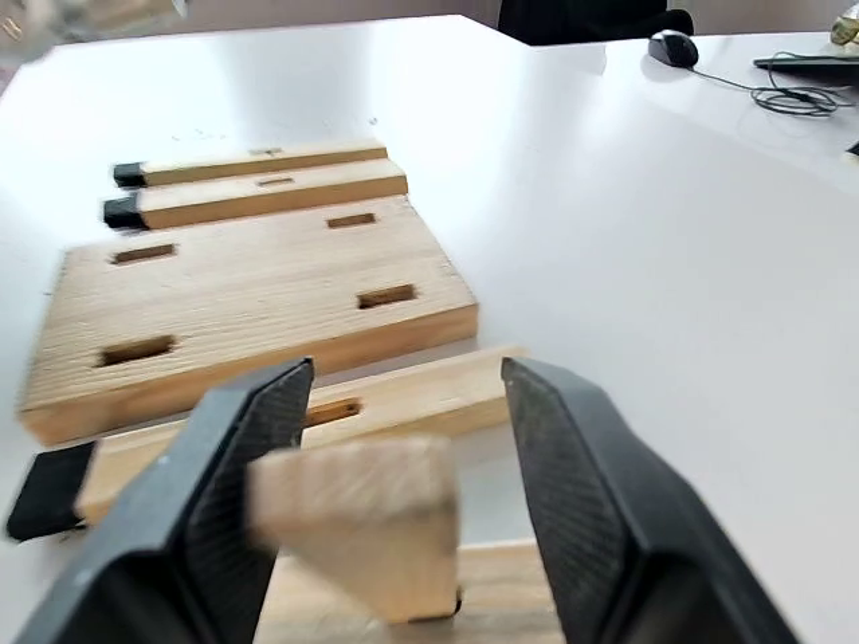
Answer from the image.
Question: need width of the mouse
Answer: 0.056 m

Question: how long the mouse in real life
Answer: 0.087 m

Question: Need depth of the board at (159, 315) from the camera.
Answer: 0.222 m

